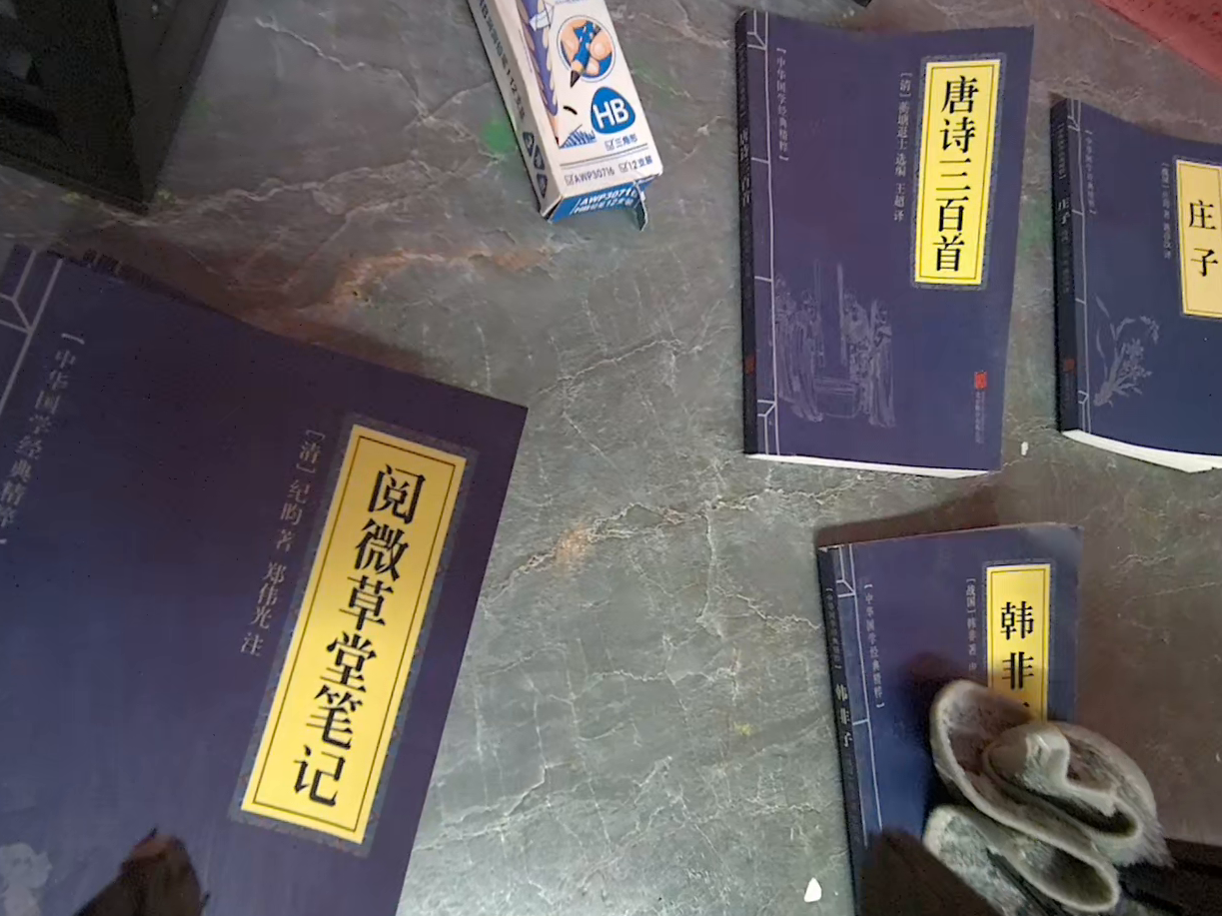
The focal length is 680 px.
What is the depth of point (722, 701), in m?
0.265
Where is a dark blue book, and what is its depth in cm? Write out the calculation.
Position in the image: (1161, 327)
Edges: (1159, 133), (1166, 464)
Size in the image = √((1166 - 1159)² + (464 - 133)²) = 331 px
Real size ≈ 19.2 cm
Distance from the camera = focal length × real size / size in the image = 680 × 19.2 / 331 = 39.4 cm
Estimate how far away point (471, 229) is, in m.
0.241
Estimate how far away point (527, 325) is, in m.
0.246
